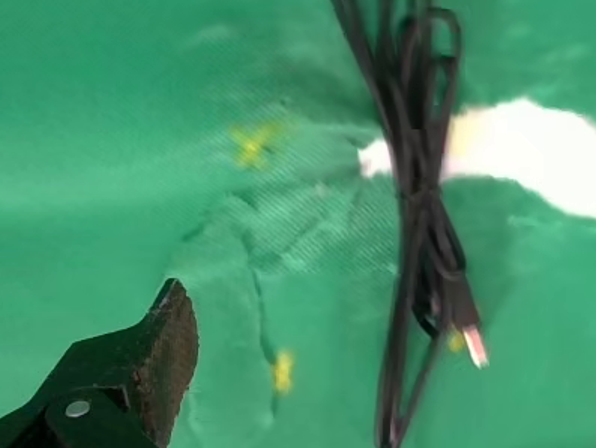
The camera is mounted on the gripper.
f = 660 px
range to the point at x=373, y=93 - 20.6 centimeters
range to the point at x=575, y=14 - 20.5 centimeters
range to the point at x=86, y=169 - 21.0 centimeters
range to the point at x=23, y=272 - 21.2 centimeters
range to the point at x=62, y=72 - 20.8 centimeters
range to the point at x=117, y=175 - 21.0 centimeters
